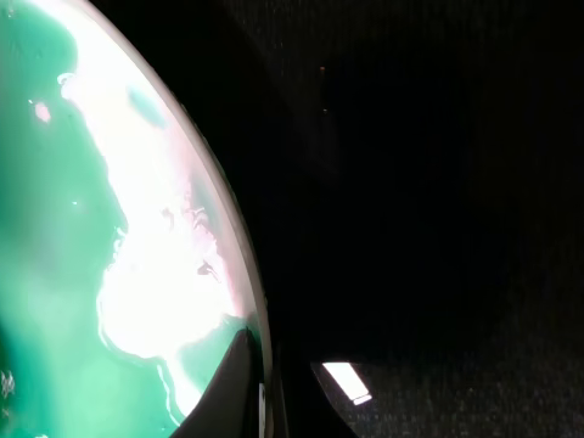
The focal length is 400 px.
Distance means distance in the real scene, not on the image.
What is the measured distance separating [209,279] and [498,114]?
2.94 inches

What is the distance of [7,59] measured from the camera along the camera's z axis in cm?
9.9

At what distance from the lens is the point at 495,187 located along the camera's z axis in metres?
0.084

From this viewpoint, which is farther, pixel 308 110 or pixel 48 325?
pixel 48 325

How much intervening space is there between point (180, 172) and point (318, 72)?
40 millimetres

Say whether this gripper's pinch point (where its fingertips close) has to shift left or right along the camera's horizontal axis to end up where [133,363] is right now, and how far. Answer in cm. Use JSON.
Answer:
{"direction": "left", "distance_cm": 3.9}

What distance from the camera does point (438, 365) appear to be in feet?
0.320

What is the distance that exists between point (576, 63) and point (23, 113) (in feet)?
0.422

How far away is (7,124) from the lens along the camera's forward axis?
104mm

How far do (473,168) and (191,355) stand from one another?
0.085 m

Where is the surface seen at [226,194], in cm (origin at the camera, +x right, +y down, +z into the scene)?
(-1.6, -0.6, 9.7)

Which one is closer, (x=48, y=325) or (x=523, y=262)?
(x=523, y=262)

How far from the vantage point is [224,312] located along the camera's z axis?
102mm

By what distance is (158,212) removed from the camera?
0.331 ft

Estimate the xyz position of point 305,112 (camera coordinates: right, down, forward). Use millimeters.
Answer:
(3, -24, 88)

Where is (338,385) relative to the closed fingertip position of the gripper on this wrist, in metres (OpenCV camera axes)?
(0.021, 0.009, 0.010)

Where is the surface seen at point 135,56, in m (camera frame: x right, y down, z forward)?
(-0.038, -0.040, 0.093)

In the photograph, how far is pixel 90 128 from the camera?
0.099 m

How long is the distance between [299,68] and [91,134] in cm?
5.7

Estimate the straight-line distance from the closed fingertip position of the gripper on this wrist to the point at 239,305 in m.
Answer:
0.014

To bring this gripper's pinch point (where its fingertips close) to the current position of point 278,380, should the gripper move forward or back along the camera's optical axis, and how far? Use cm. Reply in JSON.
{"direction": "back", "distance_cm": 2.3}

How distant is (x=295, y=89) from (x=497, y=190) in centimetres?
4.7

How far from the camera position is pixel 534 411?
9.6 centimetres

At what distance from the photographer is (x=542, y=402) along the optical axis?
3.72 inches

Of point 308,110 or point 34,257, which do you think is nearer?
point 308,110
